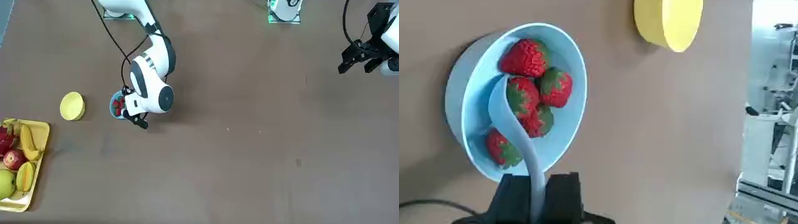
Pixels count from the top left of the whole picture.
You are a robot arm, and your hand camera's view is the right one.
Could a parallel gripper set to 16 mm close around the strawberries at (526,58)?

No

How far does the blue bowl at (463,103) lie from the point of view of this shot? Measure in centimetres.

19.2

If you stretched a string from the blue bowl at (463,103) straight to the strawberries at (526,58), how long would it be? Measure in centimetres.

6.6

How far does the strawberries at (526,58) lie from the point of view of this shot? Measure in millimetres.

240

